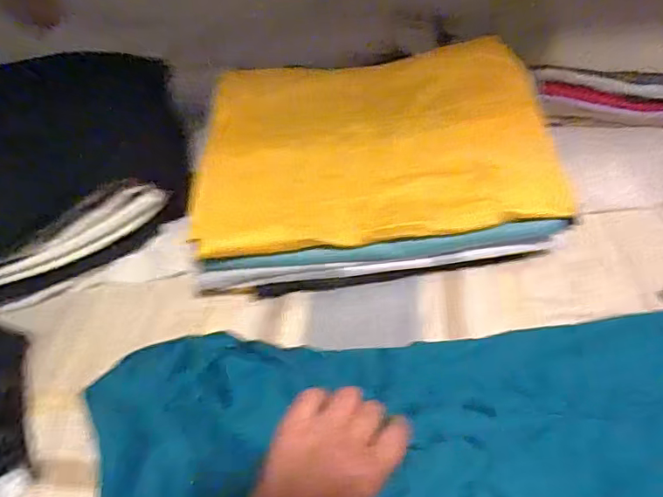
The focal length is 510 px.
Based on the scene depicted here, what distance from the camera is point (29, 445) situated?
1.410 feet

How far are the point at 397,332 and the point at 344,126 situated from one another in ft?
0.769

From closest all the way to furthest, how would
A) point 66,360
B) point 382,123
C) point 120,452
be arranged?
1. point 120,452
2. point 66,360
3. point 382,123

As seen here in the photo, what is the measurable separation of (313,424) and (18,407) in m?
0.284

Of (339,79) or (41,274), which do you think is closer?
(41,274)

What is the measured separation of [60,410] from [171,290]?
0.149 meters

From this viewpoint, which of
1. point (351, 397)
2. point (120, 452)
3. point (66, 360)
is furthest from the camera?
point (66, 360)

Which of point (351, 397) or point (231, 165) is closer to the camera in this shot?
point (351, 397)

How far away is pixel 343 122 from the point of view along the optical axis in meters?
0.558

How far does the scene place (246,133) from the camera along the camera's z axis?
552 mm

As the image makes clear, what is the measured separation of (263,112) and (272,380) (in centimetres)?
29.7

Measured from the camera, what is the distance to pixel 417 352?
43.3cm

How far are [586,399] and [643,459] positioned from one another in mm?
55

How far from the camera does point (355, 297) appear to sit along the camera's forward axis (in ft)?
1.670

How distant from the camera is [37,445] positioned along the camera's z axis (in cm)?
42.6

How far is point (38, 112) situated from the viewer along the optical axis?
24.07 inches

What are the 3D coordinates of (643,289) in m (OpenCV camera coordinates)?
(0.295, 0.039, 0.455)

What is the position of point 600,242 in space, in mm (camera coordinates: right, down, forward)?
(294, -7, 530)

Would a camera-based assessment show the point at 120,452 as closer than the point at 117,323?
Yes

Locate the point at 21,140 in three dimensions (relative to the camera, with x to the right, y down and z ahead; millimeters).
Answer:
(-341, -120, 601)

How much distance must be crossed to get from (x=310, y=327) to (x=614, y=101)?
436mm

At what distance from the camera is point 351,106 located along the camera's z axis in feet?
1.861

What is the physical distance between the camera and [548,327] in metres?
0.436
